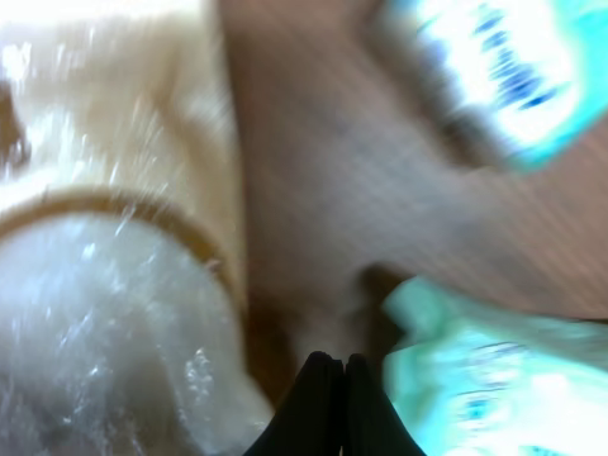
In the comparison between the spot at pixel (525, 278) and the spot at pixel (508, 107), the closer to the camera is the spot at pixel (508, 107).
The distance from the spot at pixel (404, 236) to the spot at pixel (152, 104) is 7.4 centimeters.
The depth of the spot at pixel (431, 108) is 11.0 centimeters.
The estimated depth of the spot at pixel (138, 100) from the camera is 10.5 centimeters.
The distance between the lens and the spot at pixel (585, 156) is 11.4 centimeters.
